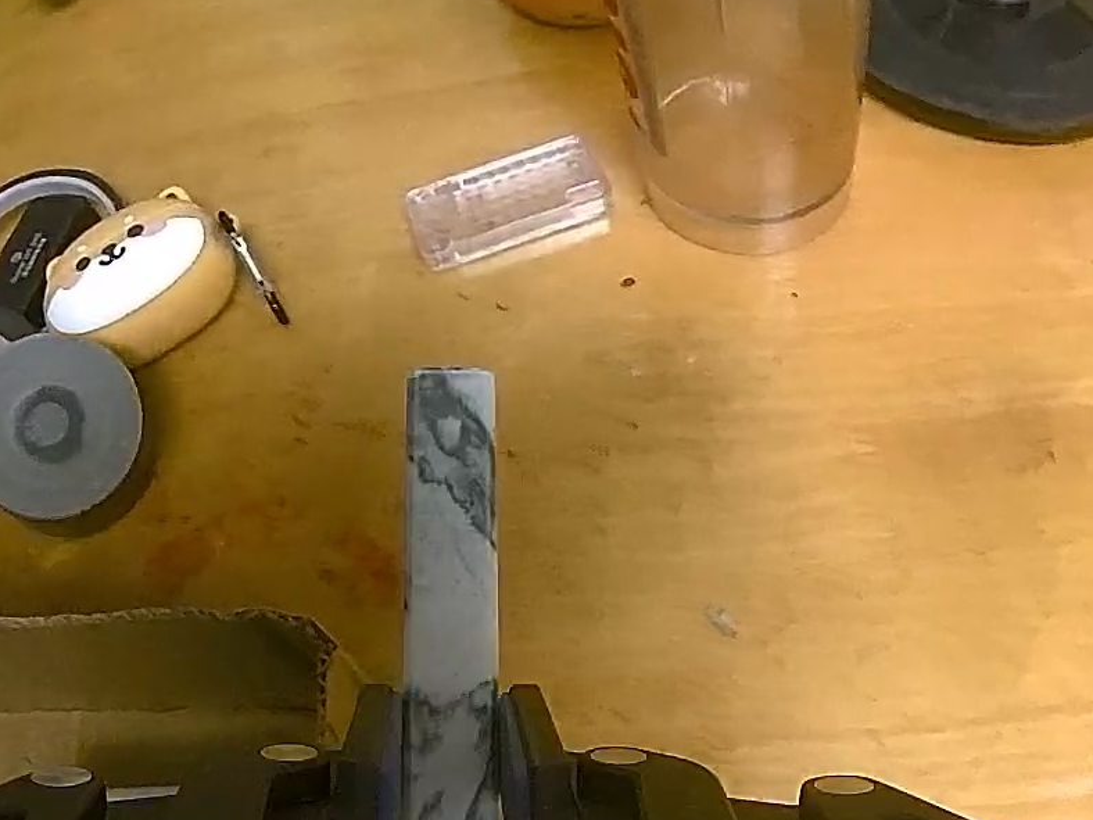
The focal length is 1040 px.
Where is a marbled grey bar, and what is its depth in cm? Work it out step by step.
Position in the image: (451, 623)
Opposite edges: (404, 681), (495, 681)
Size in pixels = 495 − 404 = 91 px
Real size ≈ 1.1 cm
Depth = focal length × real size / size in pixels = 1040 × 1.1 / 91 = 12.6 cm
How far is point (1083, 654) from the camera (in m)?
0.237
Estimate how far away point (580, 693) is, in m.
0.271
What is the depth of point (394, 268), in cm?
35.7
